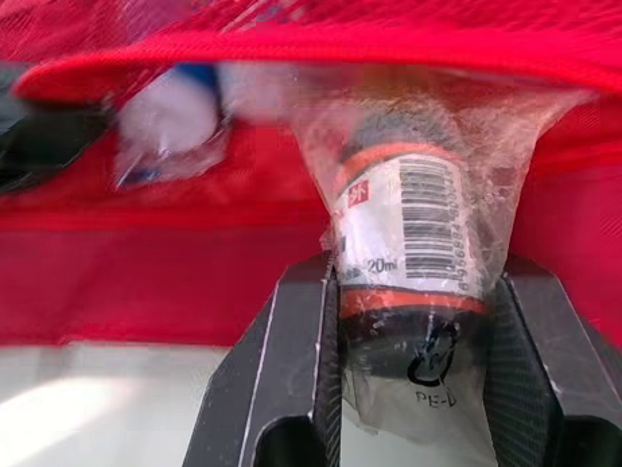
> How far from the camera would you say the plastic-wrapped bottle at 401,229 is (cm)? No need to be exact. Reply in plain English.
The distance between the lens and the plastic-wrapped bottle at 401,229 is 8 centimeters.
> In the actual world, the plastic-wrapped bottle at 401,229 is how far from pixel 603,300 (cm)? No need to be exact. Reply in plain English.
The plastic-wrapped bottle at 401,229 and pixel 603,300 sit about 4 centimeters from each other.
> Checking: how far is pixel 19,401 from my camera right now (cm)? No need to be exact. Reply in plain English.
Along the camera's viewing axis, pixel 19,401 is 16 centimeters out.
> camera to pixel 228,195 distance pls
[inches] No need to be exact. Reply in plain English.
The depth of pixel 228,195 is 5 inches.
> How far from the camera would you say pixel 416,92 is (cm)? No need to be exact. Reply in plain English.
Pixel 416,92 is at a depth of 9 centimeters.
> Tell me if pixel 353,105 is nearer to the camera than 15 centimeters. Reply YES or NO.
YES.
